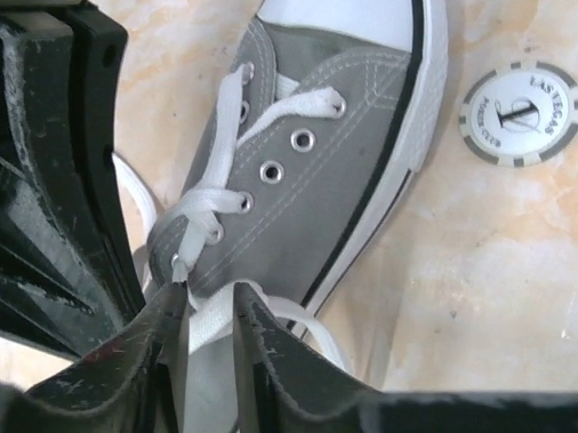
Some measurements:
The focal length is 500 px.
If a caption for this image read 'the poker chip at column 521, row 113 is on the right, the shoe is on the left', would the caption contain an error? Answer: no
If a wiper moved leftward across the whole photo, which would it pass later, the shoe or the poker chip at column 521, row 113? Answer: the shoe
